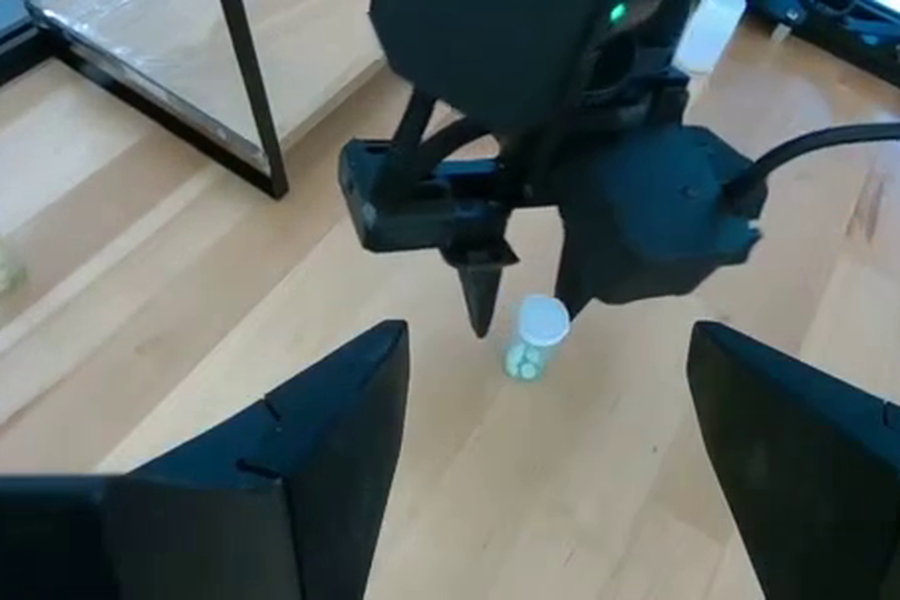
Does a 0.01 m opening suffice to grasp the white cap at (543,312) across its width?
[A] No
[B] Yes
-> A
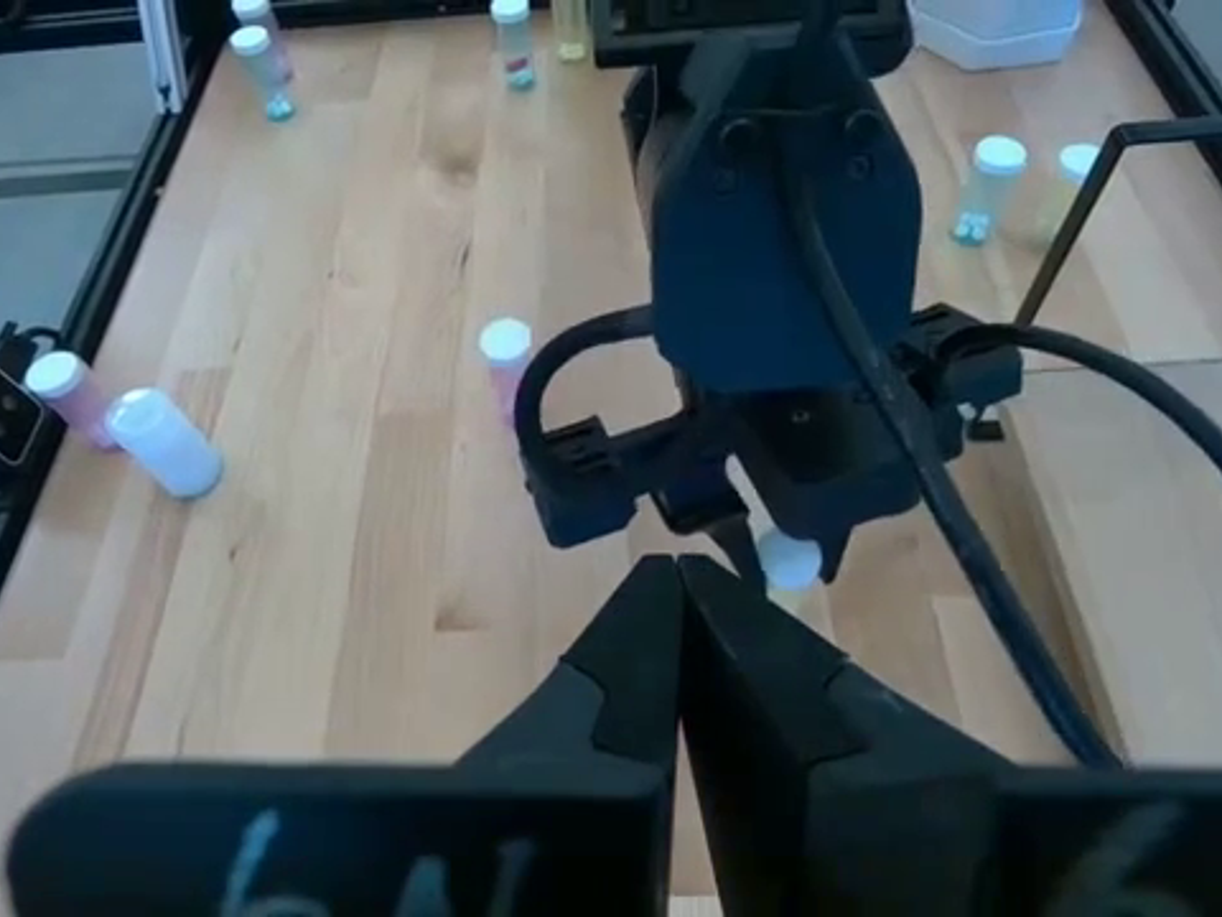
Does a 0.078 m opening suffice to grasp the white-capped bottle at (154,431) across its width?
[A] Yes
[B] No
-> A
